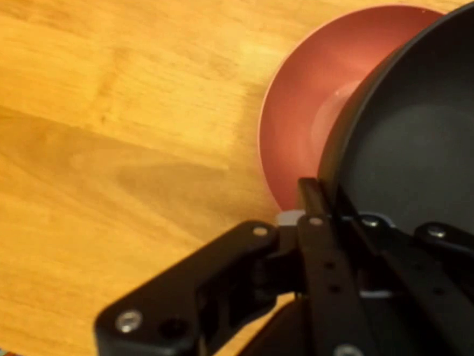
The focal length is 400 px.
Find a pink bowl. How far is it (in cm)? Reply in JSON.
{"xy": [335, 57], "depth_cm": 29.7}
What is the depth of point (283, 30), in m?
0.324
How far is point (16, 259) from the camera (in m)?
0.366
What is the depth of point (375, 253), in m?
0.107
